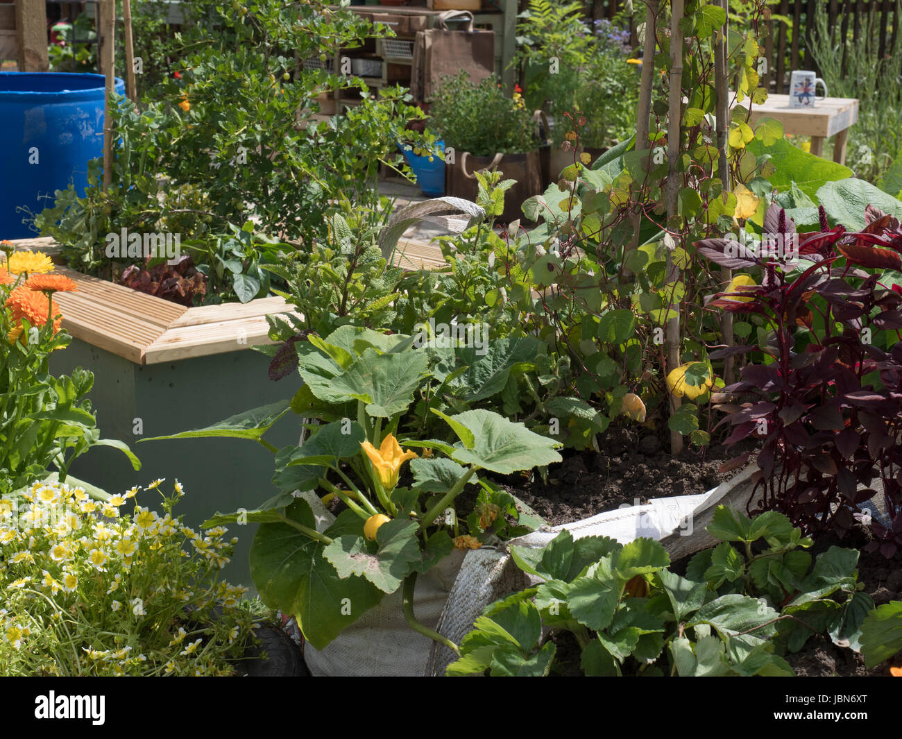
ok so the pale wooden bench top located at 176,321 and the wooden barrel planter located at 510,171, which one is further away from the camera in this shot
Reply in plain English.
I'd go with the wooden barrel planter.
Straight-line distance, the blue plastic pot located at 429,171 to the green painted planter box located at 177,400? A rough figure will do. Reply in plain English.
Roughly 2.4 m in a straight line.
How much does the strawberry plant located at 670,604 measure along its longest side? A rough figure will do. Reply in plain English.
My estimate is 0.5 m.
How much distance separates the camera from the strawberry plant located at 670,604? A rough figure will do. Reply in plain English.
The strawberry plant located at 670,604 sits about 1.7 m away.
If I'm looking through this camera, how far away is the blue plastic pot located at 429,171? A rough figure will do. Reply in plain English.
The camera is 4.9 m from the blue plastic pot located at 429,171.
